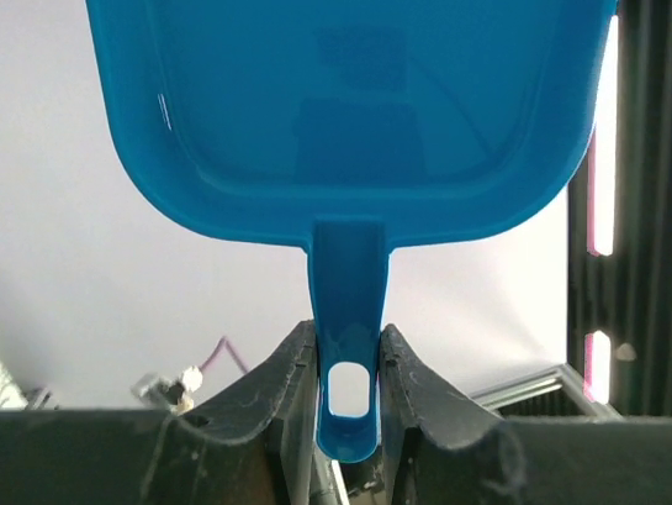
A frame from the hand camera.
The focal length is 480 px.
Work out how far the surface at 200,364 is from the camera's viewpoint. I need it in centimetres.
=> 83.9 cm
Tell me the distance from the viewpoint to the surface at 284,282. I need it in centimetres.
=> 80.8 cm
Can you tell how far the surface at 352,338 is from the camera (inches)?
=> 5.1 in
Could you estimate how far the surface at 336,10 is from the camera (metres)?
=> 0.123 m
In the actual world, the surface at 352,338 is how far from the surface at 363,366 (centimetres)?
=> 0.9 cm
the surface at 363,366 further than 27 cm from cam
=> Nope
